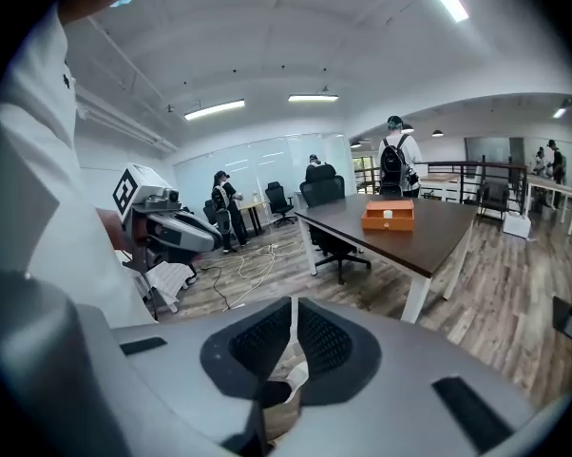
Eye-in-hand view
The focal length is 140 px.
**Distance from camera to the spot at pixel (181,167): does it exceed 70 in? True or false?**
True.

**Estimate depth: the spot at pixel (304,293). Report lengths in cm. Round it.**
142 cm or so.

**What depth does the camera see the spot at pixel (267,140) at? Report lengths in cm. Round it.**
388 cm or so.

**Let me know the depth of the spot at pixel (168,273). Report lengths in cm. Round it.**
The spot at pixel (168,273) sits about 162 cm away.

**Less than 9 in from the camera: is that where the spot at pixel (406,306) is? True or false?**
False.

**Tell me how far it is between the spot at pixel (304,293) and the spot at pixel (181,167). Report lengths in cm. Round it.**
Close to 446 cm.

